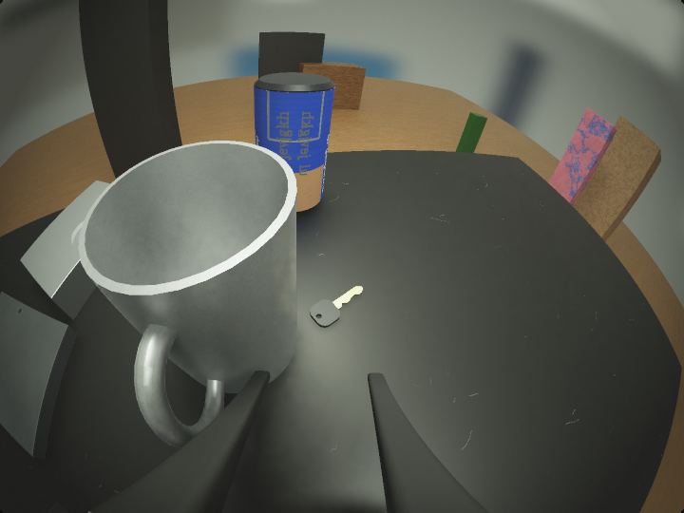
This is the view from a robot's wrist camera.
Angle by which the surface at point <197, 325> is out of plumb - 0 deg
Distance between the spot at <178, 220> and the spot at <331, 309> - 0.115 meters
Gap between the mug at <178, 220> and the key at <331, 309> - 0.010 meters
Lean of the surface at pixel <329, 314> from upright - 90 deg
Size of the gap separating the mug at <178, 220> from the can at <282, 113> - 0.078 meters
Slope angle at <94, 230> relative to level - 90 deg
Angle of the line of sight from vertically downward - 42 deg
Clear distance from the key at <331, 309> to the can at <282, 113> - 0.093 meters
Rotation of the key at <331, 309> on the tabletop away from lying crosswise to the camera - 41 deg
